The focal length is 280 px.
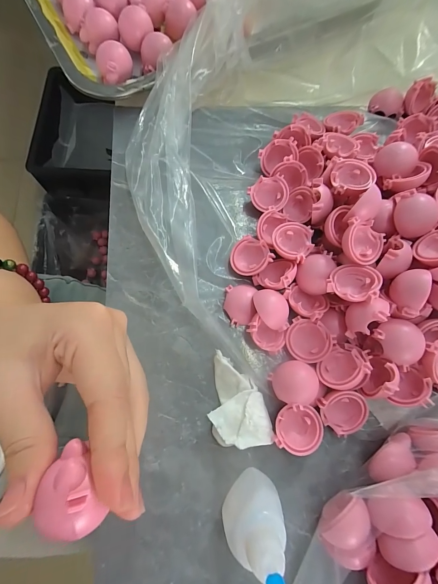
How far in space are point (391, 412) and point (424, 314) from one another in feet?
0.230

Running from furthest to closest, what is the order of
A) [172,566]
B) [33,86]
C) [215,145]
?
[33,86] > [215,145] > [172,566]

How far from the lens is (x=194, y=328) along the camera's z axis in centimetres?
20.2

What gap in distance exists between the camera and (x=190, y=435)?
0.602 feet

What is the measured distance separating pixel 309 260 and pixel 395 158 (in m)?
0.106

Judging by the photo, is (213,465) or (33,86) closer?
(213,465)

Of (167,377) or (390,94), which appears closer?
(167,377)

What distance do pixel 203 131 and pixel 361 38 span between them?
17.0 cm

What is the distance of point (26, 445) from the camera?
0.113m

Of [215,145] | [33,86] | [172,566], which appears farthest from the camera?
[33,86]

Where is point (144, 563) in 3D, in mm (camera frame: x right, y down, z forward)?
(-44, 161, 164)

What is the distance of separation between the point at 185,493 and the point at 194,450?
0.080 feet

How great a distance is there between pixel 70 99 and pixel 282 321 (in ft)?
3.756

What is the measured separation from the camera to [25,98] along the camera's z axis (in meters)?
1.463

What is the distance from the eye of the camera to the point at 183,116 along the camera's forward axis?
202 mm

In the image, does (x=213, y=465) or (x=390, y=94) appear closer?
(x=213, y=465)

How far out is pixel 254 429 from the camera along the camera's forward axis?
17.8 centimetres

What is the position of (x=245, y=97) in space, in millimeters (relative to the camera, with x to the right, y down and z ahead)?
(24, -178, 254)

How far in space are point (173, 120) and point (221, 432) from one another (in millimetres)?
217

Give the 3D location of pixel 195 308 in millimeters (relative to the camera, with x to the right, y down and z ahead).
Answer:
(-18, 12, 204)

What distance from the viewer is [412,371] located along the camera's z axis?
180 mm

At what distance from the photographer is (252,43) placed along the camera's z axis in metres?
0.246

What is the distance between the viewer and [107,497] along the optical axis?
0.335ft
